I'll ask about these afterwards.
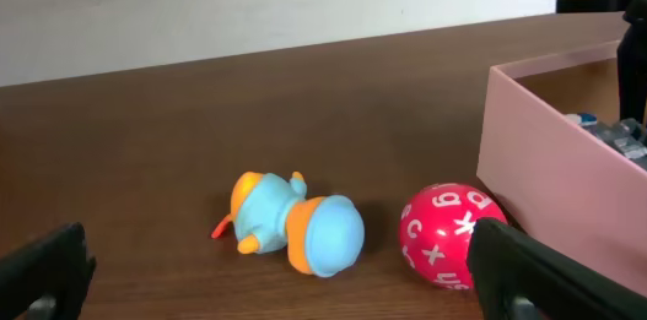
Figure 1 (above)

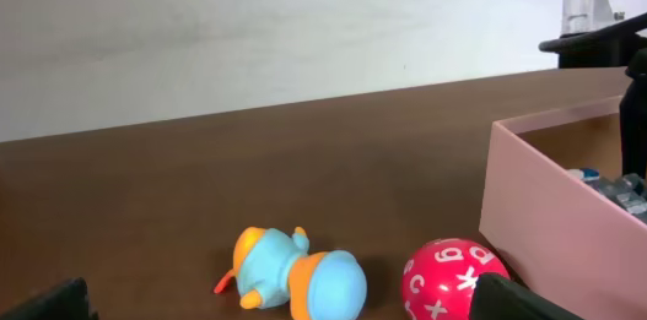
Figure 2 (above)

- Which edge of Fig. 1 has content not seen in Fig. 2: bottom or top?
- bottom
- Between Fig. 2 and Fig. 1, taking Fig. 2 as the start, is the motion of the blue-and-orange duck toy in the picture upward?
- yes
